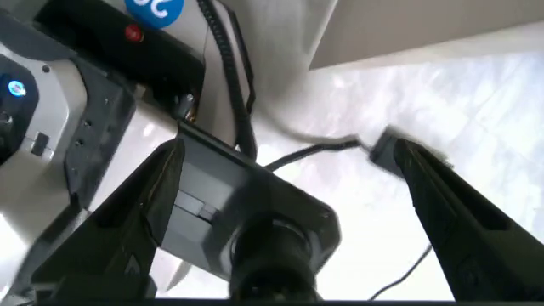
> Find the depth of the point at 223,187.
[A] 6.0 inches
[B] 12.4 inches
[B]
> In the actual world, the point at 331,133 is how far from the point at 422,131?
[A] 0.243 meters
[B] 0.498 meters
[A]
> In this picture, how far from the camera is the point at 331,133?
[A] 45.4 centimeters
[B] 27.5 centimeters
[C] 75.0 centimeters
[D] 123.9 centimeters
[C]
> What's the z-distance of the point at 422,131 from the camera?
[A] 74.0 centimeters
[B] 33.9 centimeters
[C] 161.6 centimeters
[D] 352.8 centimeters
[A]
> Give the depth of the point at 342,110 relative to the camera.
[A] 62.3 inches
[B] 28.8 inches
[B]
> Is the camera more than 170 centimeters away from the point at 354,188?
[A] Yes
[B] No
[B]
